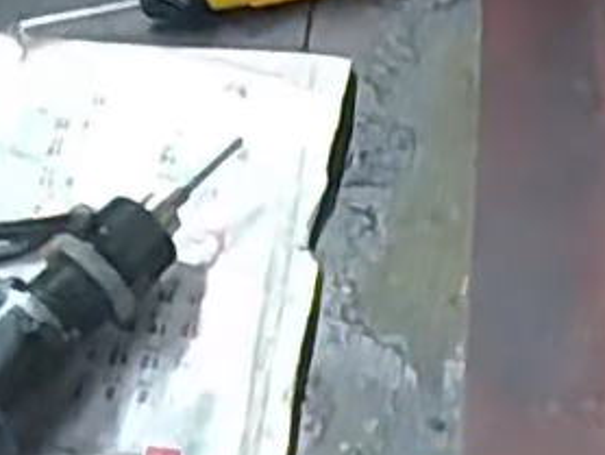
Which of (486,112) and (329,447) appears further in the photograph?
(486,112)

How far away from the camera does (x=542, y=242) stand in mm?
370

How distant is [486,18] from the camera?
42.6 centimetres

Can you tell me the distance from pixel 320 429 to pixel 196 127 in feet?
0.366

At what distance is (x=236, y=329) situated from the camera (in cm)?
35.9

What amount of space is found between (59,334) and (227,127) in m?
0.099

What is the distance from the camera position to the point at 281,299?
14.29 inches

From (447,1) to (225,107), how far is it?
0.085 m

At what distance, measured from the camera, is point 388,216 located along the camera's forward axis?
1.253 ft

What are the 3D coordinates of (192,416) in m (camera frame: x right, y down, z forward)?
(-0.030, 0.051, 0.343)

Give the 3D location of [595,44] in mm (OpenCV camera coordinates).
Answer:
(93, -58, 410)

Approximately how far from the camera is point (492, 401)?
337mm

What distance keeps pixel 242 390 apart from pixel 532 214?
0.102 meters

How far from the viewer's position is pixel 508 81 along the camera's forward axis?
40.9cm

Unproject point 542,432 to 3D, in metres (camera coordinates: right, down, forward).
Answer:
(0.063, 0.053, 0.331)

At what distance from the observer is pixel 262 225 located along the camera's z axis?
0.381 metres

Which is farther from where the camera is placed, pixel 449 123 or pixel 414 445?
pixel 449 123

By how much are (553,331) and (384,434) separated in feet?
0.185

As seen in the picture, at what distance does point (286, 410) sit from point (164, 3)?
0.513 feet

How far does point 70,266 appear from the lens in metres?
0.341

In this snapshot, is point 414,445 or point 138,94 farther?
point 138,94
